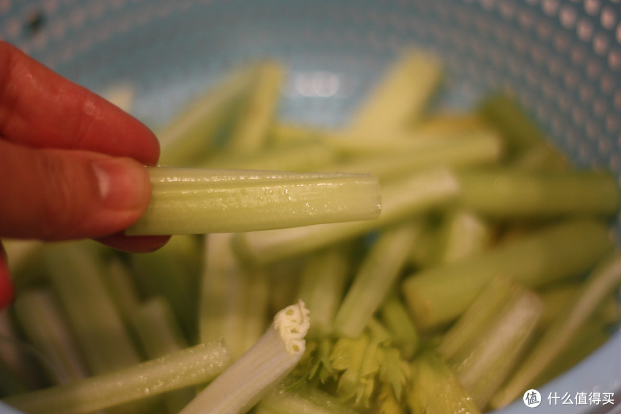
Judging from the image, the white celery end at x=293, y=326 is about 1.2 centimetres long.
From the image, the width of the green vegetable at x=252, y=200 is estimated at 1.3 centimetres.
